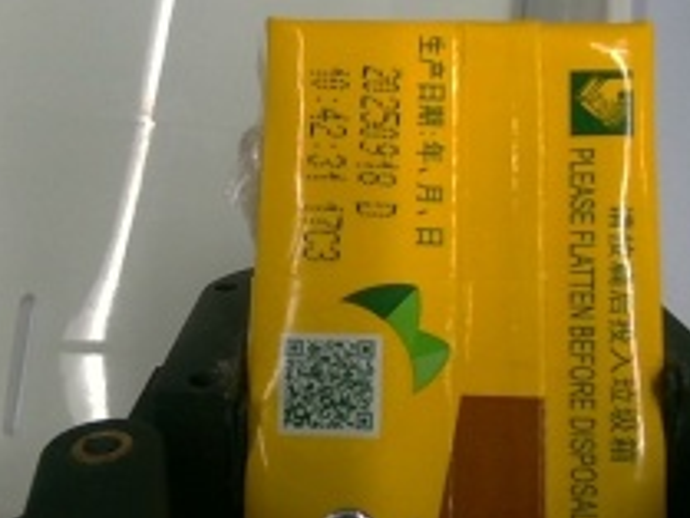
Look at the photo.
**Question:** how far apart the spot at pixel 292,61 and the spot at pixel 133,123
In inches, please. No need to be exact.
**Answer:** about 5 inches

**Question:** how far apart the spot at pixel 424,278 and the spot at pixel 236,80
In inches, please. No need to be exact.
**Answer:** about 5 inches

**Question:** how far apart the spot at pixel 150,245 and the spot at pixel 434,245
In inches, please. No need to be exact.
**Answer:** about 5 inches

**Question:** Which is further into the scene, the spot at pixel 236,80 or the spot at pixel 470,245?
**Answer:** the spot at pixel 236,80

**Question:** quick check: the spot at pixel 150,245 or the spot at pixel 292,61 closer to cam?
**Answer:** the spot at pixel 292,61

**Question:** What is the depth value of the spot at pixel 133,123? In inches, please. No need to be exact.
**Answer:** about 7 inches

